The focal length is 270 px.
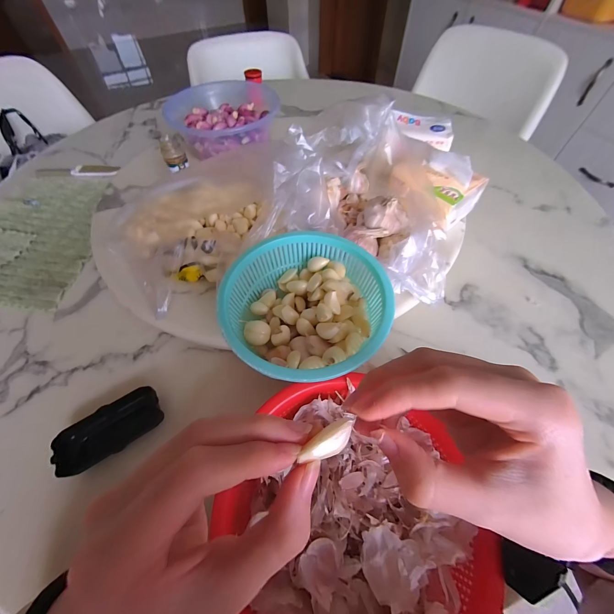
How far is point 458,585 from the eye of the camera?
215mm

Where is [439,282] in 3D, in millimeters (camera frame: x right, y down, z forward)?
(178, -33, 364)

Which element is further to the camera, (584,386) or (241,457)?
(584,386)

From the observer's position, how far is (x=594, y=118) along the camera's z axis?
1.08 meters

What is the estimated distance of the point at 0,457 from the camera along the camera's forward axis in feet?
1.05

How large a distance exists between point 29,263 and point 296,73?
120.6 centimetres

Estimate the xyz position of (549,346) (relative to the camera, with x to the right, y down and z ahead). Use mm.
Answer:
(345, 56, 385)

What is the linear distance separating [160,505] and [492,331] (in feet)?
1.46

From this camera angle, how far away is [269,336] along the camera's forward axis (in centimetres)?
30.5

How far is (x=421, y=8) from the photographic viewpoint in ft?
4.94

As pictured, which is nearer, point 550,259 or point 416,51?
point 550,259

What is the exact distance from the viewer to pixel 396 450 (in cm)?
11.2

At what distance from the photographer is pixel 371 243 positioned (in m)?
0.39

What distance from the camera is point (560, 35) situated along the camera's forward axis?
110.9 centimetres

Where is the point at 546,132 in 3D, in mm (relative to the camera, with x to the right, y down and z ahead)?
(1101, -800, 1241)

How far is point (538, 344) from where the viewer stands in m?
0.38

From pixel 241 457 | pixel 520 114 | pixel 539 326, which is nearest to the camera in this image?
pixel 241 457

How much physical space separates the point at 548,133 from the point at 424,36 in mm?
920

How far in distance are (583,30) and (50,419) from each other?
1976 millimetres

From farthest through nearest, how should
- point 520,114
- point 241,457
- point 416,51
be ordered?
point 416,51 → point 520,114 → point 241,457

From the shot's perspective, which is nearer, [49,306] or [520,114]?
[49,306]

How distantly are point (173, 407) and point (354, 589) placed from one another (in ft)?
0.85

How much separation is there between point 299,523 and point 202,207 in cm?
45.8
